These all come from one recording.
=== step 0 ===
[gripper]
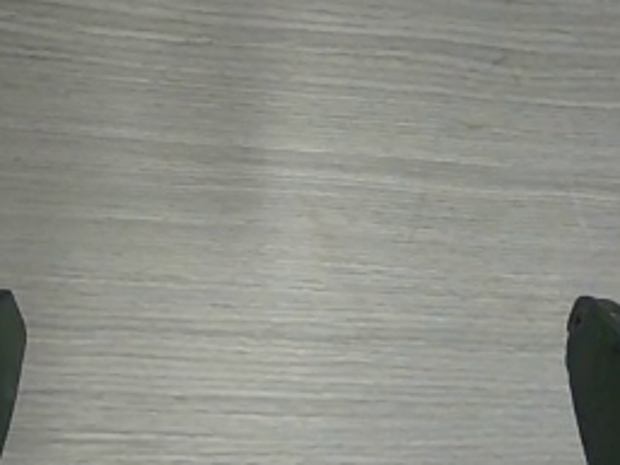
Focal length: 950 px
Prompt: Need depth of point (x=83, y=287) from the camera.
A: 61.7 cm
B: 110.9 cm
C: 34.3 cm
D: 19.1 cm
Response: C

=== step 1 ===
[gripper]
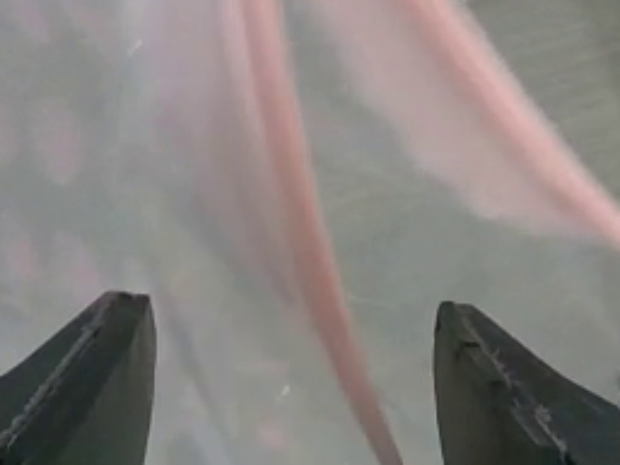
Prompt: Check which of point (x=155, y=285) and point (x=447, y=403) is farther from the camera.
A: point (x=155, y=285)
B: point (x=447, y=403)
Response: A

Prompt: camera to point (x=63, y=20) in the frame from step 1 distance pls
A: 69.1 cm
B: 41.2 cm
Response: B

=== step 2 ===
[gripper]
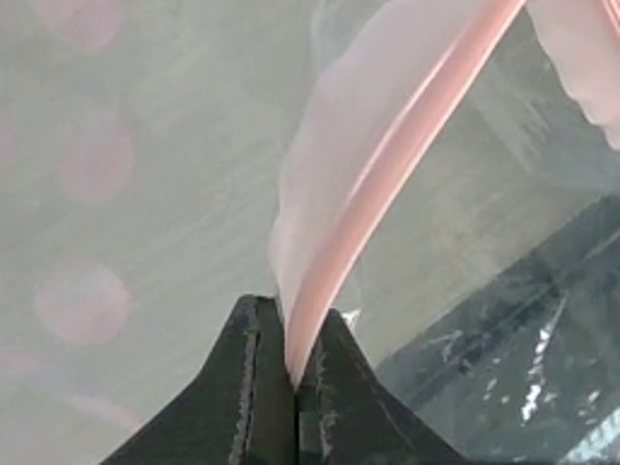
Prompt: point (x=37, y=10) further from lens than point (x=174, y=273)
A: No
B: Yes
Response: A

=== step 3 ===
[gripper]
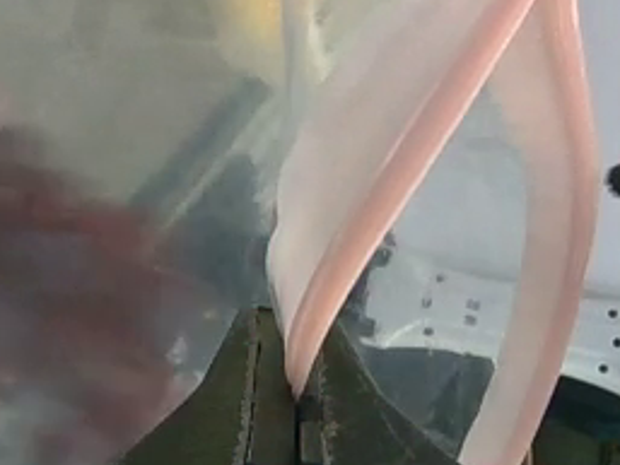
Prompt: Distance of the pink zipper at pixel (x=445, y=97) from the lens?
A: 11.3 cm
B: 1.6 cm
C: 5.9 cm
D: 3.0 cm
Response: A

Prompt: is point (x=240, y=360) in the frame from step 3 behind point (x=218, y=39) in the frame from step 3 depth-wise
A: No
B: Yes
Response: A

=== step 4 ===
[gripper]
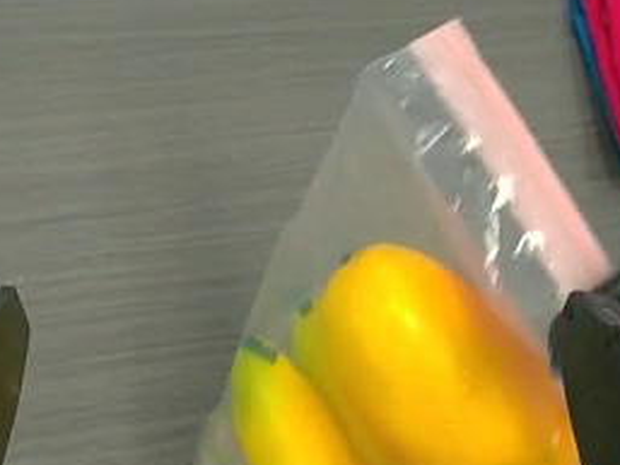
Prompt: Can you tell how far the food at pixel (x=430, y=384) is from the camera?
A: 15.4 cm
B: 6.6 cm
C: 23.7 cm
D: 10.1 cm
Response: C

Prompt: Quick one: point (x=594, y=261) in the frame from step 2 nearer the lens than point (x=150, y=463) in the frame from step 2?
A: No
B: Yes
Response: A

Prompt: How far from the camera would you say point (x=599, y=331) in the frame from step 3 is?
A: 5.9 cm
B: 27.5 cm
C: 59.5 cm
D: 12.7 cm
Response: C

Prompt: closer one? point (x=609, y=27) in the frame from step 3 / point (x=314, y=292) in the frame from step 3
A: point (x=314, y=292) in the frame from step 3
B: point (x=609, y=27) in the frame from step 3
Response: A

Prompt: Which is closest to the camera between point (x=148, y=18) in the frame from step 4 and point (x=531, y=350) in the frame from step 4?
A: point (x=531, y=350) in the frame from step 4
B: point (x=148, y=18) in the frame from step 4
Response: A

